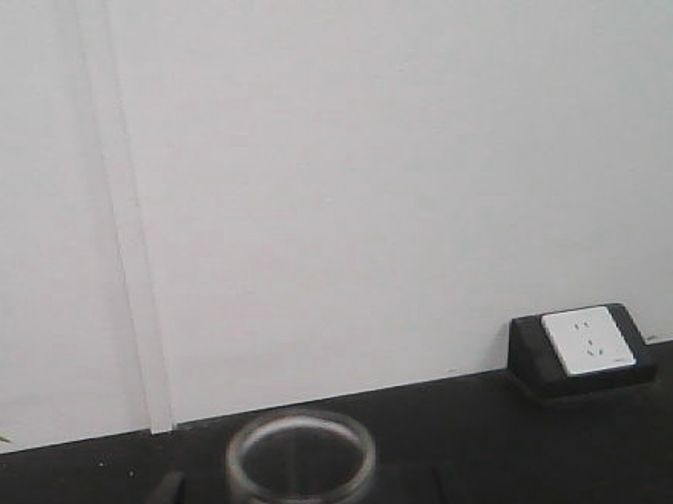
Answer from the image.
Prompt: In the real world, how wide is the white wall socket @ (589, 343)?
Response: 8.3 centimetres

